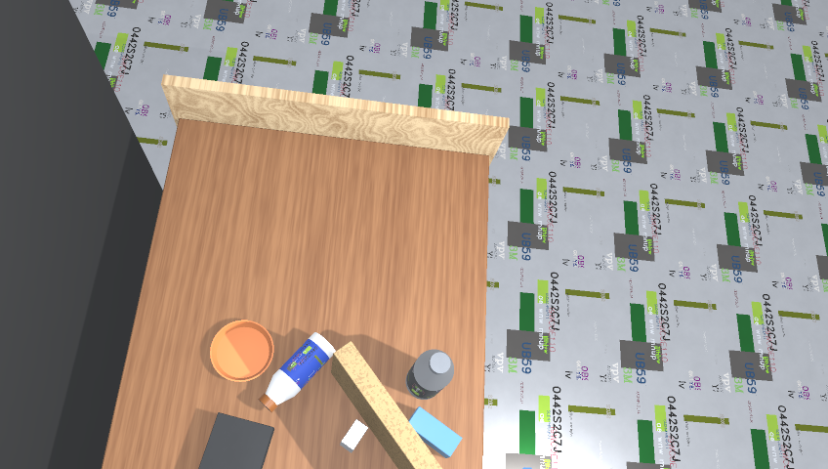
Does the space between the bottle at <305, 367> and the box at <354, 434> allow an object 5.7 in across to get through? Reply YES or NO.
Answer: NO
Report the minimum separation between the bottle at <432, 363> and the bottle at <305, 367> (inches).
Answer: 4.8
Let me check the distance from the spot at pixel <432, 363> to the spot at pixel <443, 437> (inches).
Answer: 6.2
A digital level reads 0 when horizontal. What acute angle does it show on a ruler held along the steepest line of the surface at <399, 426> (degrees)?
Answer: 0
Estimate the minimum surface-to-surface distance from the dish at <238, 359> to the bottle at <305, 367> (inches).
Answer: 0.7
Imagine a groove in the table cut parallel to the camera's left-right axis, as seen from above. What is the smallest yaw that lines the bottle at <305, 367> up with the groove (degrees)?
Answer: 49
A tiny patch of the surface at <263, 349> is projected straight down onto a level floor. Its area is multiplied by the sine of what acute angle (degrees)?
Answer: 89
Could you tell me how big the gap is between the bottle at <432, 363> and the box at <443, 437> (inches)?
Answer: 0.6
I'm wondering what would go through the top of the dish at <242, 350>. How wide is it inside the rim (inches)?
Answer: 3.7
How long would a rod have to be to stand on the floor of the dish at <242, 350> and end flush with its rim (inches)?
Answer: 0.5
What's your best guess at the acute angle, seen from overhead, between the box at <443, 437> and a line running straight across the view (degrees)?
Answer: 35
